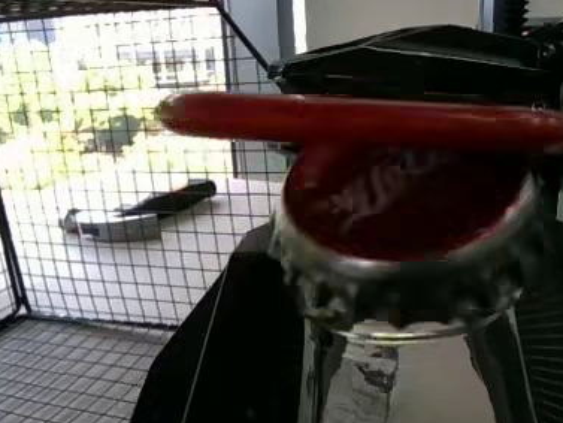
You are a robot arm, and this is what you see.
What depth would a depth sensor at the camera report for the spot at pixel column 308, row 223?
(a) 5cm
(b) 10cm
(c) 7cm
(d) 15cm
(c) 7cm
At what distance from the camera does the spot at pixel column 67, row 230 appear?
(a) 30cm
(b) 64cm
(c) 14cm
(b) 64cm
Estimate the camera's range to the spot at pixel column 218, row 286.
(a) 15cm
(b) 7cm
(b) 7cm
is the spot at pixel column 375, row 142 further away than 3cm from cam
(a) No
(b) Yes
(b) Yes
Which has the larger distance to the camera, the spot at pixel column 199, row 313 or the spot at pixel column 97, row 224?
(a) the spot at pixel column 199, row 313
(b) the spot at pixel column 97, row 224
(b) the spot at pixel column 97, row 224
